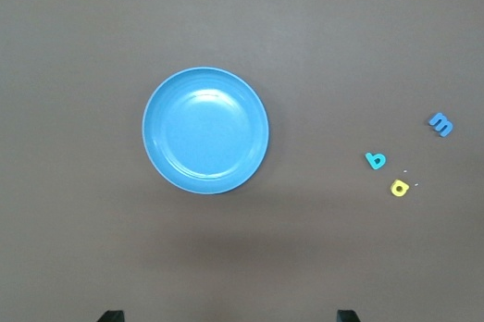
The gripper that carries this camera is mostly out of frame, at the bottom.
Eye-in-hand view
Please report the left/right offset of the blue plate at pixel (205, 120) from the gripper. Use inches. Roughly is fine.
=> 3 in to the left
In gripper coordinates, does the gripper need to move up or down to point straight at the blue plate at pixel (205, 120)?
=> up
